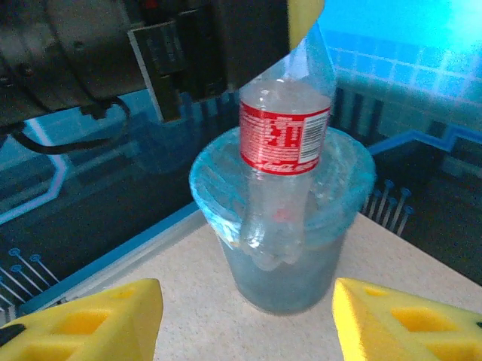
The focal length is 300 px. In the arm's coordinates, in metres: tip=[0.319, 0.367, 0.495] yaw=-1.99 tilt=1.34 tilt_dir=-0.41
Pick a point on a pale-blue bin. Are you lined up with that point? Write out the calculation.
Pale-blue bin: at (283, 291)
Spot straight below the gripper: below the picture
Gap right in the picture ≈ 0.034 m
Gap up in the picture ≈ 0.216 m
Picture right, in the arm's axes = (cos(yaw), sin(yaw)) = (cos(-1.99), sin(-1.99)) = (-0.407, -0.913)
Picture up, in the arm's axes = (-sin(yaw), cos(yaw)) = (0.913, -0.407)
Move = gap right × picture right + gap up × picture up = 0.034 × (-0.407, -0.913) + 0.216 × (0.913, -0.407) = (0.183, -0.119) m
Goal = tip + move = (0.319, 0.367) + (0.183, -0.119) = (0.502, 0.248) m
Distance to move = √(0.183² + (-0.119)²) = 0.218 m
Lined up (within 0.02 m)? 0.218 ≥ 0.02, so no
